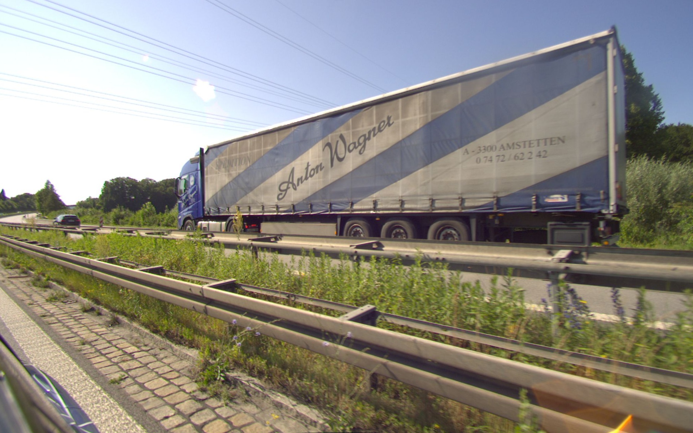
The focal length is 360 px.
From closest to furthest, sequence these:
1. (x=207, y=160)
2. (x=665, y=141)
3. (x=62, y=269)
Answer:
(x=665, y=141)
(x=62, y=269)
(x=207, y=160)

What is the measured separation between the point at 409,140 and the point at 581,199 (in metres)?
3.72

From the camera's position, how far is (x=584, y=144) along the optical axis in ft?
20.3

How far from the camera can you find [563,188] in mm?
6399

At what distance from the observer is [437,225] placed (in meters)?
8.43

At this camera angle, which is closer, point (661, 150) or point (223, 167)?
point (661, 150)

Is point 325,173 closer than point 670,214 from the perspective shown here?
No

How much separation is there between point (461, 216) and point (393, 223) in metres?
1.83

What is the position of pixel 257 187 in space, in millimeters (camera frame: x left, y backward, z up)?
(2842, -12256, 932)

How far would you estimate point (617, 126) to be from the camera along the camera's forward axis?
595 cm

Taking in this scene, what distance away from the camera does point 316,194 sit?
10609 millimetres

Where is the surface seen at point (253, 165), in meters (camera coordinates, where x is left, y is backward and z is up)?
(3.04, -12.52, 1.70)

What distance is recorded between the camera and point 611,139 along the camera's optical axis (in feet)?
19.5

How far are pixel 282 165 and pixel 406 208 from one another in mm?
4769

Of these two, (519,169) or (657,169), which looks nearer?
(657,169)

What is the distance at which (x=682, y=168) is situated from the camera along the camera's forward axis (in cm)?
537

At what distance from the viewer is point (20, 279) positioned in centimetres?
942

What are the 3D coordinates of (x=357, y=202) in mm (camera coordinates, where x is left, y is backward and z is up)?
(-433, -9459, 322)

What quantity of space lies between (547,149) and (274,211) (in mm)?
7880

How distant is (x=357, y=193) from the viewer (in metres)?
9.45

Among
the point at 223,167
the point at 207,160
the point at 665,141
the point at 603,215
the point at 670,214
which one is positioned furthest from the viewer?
the point at 207,160

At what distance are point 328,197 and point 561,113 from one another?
18.9ft

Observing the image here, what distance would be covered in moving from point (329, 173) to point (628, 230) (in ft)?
22.8
